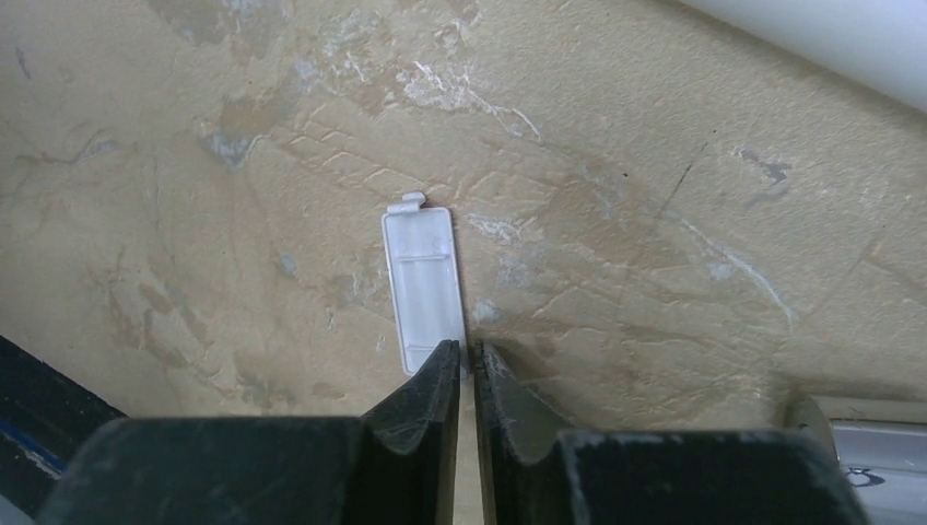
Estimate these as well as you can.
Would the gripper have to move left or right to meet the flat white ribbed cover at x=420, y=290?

left

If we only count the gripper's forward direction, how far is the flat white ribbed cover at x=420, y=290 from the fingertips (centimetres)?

1.8 cm from the fingertips.

